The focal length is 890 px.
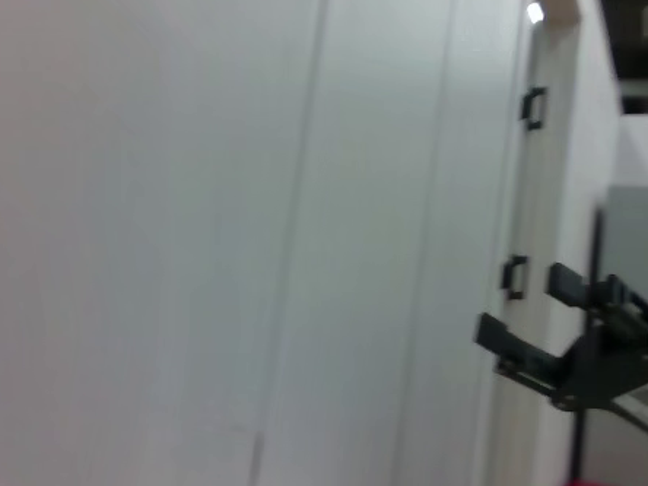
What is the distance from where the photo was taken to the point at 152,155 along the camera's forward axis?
0.418 meters

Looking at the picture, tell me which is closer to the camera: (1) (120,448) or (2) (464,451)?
(1) (120,448)

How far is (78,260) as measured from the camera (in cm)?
38.0

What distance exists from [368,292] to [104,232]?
1.053 ft

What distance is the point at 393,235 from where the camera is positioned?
0.718 metres

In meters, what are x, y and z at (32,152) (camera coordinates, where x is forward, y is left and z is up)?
(0.349, 0.114, 0.035)

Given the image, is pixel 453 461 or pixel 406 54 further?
pixel 453 461

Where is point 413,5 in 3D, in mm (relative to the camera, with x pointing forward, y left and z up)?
(705, -71, 190)

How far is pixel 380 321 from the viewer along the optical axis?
0.712m

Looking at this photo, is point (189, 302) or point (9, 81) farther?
point (189, 302)

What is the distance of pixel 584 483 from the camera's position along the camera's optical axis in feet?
5.194

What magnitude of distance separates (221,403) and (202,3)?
0.714 feet

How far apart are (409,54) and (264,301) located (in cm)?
27.3

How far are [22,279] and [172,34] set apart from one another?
5.56 inches

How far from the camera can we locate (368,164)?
2.152ft

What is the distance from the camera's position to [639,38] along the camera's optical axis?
298.3cm

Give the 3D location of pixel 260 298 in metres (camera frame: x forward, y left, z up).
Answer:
(0.529, 0.038, -0.033)

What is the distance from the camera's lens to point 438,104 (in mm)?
785

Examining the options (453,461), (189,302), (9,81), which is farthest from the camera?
(453,461)

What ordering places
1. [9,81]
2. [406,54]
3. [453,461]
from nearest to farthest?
[9,81] → [406,54] → [453,461]

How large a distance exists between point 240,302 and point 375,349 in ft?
0.747

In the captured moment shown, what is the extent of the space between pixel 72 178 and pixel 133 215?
0.148 feet

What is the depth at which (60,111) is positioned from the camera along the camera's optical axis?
36.0cm
